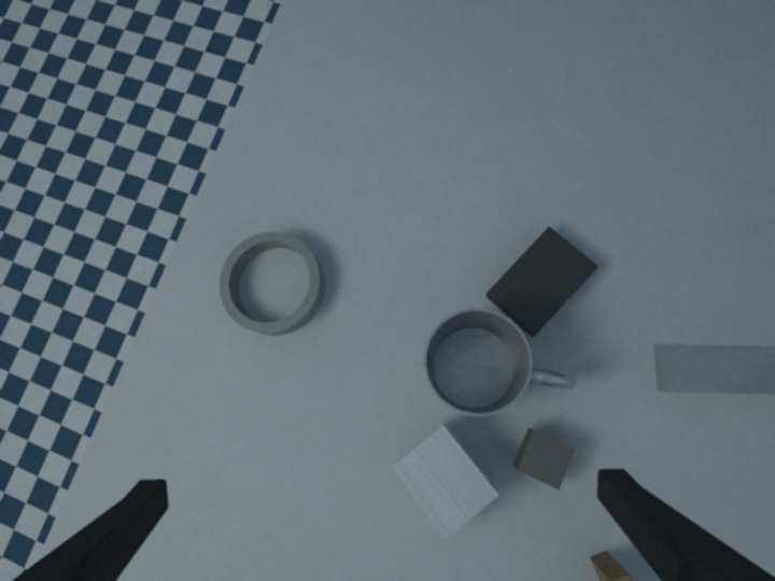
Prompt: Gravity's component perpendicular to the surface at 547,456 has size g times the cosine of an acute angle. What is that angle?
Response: ~0°

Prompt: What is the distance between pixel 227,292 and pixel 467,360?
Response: ~22.6 centimeters

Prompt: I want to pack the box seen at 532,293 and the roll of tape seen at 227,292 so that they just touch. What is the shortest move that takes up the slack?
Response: ~14.9 centimeters

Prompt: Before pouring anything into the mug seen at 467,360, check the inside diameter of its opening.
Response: ~7.4 centimeters

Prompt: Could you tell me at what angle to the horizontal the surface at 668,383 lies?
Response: ~90°

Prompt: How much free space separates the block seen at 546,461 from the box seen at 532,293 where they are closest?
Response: ~7.7 centimeters

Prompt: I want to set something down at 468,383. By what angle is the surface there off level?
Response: ~0°

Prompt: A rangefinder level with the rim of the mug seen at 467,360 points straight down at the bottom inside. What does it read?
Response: ~8.3 centimeters

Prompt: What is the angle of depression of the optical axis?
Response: ~77°

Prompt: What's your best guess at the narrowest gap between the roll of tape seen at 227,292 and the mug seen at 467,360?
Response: ~11.2 centimeters

